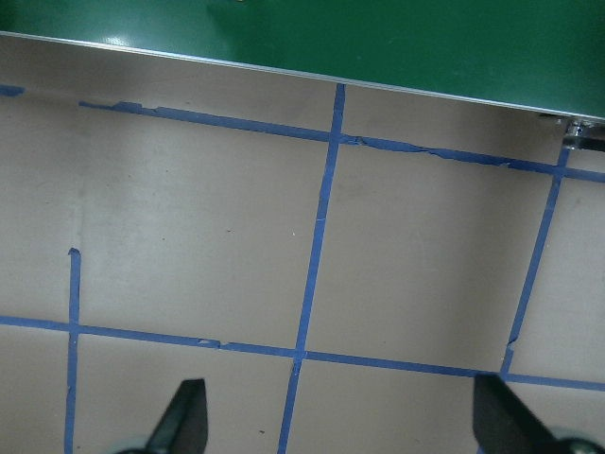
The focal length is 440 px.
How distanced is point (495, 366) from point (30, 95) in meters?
0.571

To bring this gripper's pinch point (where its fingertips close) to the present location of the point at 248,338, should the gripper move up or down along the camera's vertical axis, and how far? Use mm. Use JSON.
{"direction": "down", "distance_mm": 66}

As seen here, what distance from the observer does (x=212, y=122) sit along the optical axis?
43.4cm

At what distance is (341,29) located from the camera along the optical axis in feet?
1.148

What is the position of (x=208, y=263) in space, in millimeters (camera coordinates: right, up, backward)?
(-102, -39, -468)

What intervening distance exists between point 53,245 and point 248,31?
0.981 feet

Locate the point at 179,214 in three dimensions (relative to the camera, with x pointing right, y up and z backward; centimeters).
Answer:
(-12.9, 1.3, -45.4)

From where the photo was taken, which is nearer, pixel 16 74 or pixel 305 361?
pixel 16 74

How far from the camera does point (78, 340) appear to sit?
483mm

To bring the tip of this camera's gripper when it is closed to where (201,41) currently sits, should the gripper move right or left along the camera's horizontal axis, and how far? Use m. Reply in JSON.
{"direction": "left", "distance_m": 0.093}

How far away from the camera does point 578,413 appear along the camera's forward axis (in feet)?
1.725

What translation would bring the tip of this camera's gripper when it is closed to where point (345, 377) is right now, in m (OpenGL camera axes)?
(0.035, -0.115, -0.344)

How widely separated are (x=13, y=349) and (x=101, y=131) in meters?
0.265

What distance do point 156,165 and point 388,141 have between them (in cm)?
23.4

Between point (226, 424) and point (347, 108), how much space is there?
381 millimetres

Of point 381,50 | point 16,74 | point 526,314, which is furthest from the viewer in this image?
point 526,314

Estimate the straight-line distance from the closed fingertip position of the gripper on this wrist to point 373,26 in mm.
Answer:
292

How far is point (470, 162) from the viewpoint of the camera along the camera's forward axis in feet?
1.479

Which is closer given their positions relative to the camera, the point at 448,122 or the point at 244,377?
the point at 448,122

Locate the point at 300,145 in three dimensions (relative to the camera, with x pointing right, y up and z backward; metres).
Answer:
(-0.004, 0.082, -0.442)

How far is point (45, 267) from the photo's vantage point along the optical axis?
18.23 inches

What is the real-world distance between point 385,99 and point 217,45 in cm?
17.1

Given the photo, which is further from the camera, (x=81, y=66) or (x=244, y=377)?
(x=244, y=377)

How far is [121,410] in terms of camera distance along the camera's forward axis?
0.505m

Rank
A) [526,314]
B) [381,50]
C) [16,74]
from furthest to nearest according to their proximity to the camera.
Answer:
[526,314]
[16,74]
[381,50]

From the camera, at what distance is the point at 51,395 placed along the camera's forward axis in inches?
19.62

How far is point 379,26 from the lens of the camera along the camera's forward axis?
350mm
